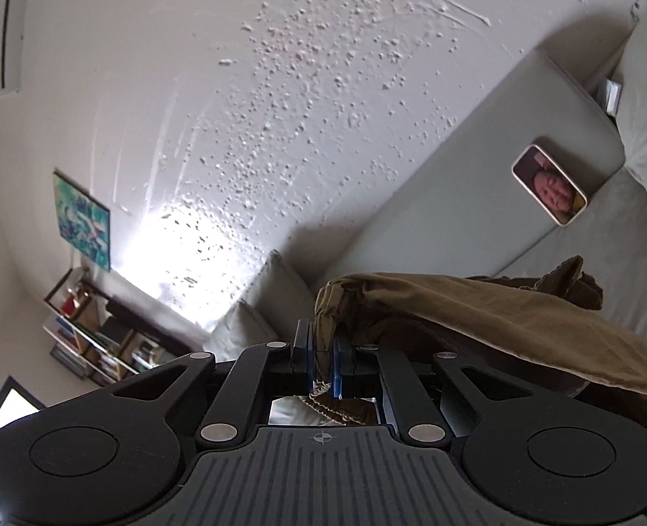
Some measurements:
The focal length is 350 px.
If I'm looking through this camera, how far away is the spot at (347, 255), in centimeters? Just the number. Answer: 102.0
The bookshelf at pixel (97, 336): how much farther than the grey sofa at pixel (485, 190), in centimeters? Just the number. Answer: 126.9
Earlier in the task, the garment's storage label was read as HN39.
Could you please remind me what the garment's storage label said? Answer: The garment's storage label said HN39.
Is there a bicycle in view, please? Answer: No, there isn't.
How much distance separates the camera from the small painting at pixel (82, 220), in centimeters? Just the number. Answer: 140.5
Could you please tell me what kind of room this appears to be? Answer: A living room
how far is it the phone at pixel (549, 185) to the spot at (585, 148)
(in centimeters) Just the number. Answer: 10.3
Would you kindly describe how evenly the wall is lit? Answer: The wall is lit unevenly, with a very bright glare on one part and dimmer areas around it.
